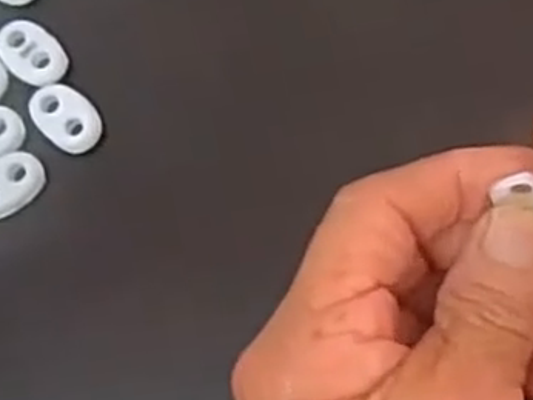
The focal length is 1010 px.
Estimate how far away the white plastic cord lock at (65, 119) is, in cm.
28.9
